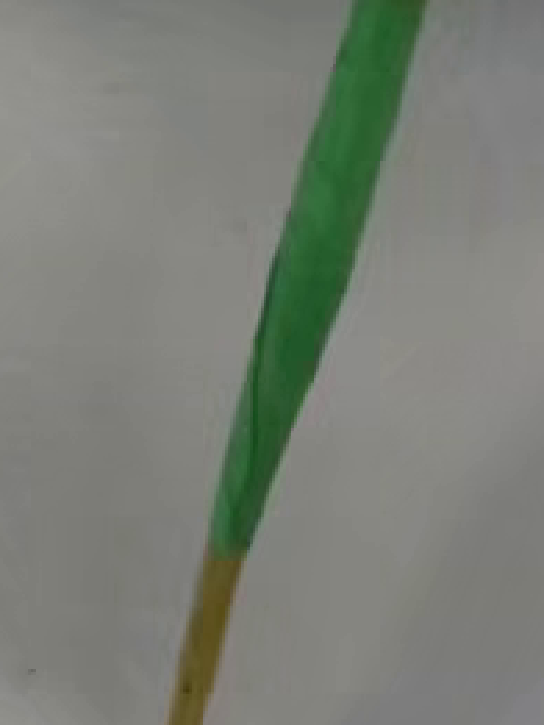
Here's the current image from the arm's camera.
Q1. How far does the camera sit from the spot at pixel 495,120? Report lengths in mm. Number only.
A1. 91

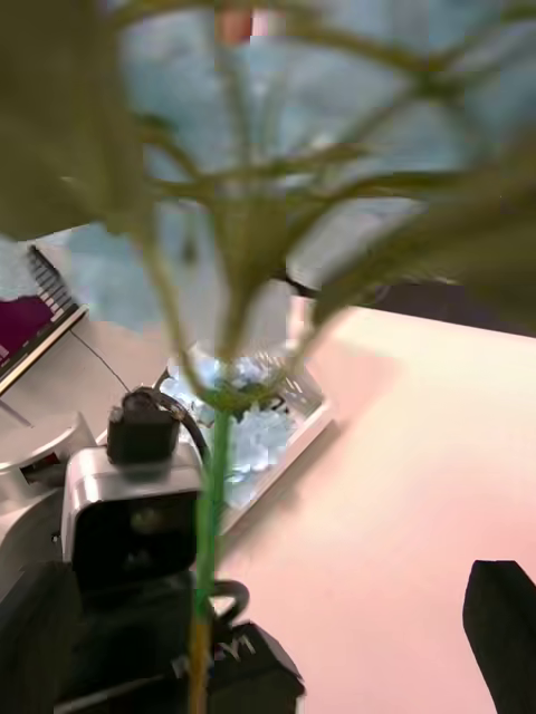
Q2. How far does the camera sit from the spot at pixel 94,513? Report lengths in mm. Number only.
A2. 122

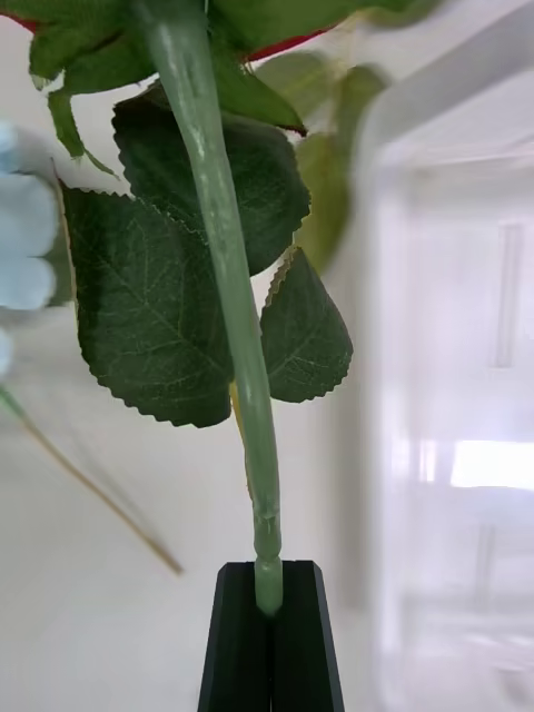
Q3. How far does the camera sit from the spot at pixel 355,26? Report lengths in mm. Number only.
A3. 194

